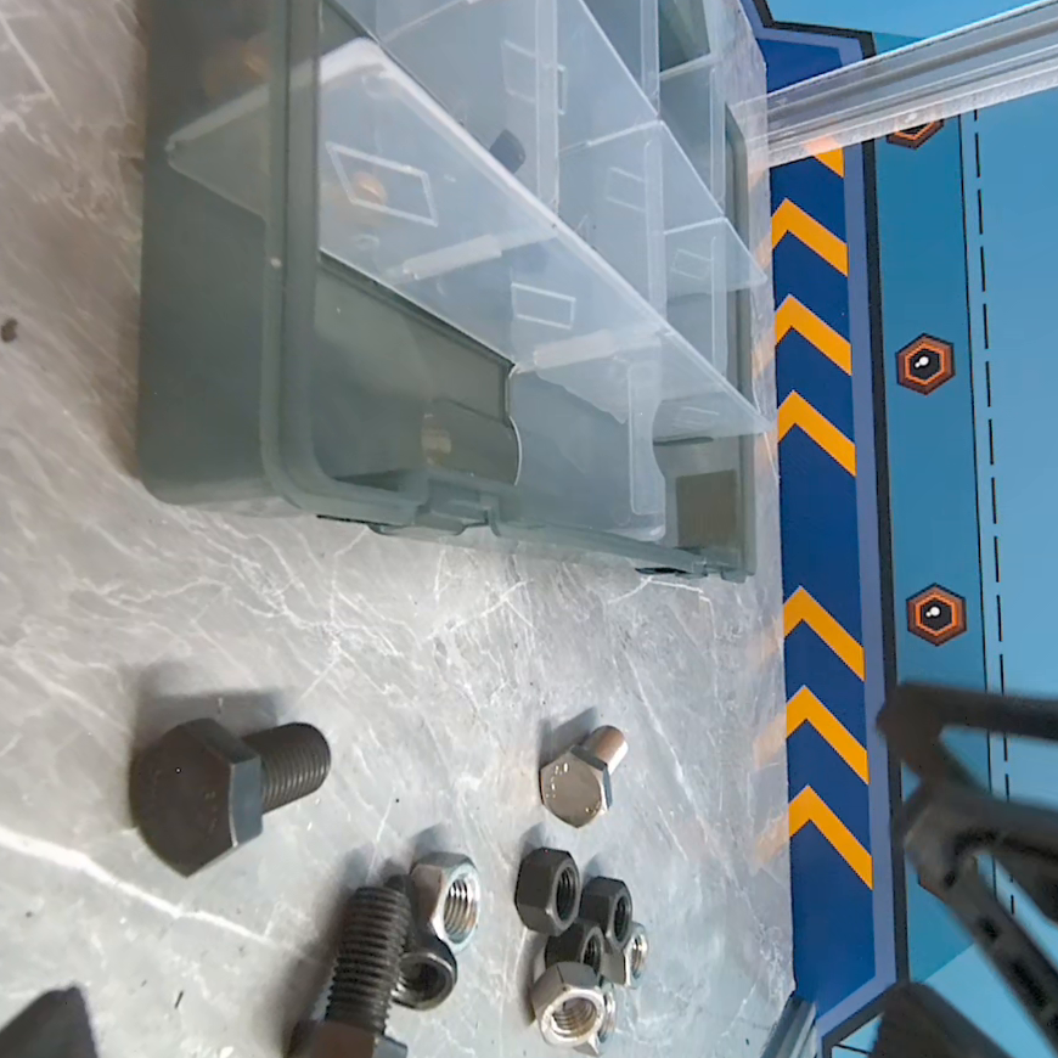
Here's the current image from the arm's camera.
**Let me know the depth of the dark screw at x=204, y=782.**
14.9 cm.

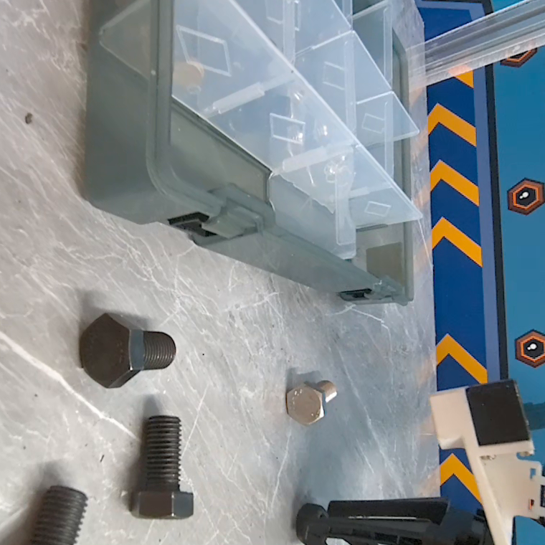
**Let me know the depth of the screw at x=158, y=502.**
19.6 cm.

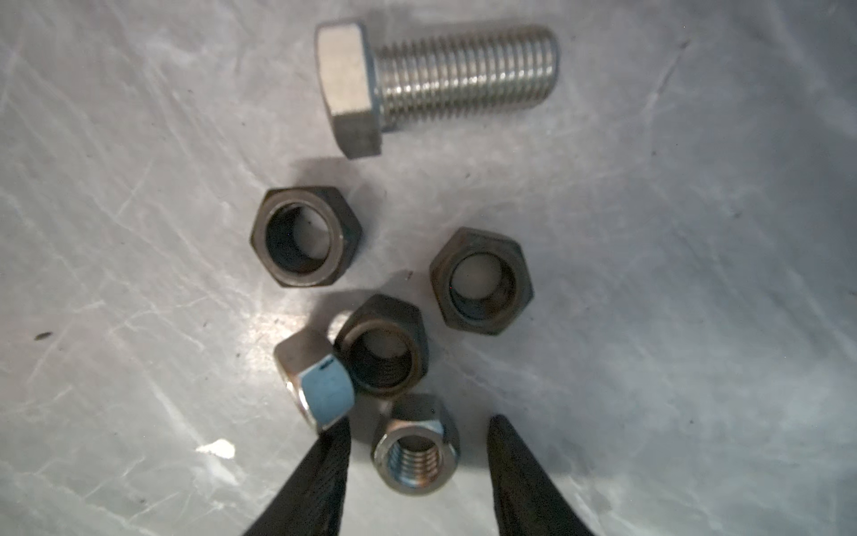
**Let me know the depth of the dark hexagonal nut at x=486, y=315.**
7.8 cm.

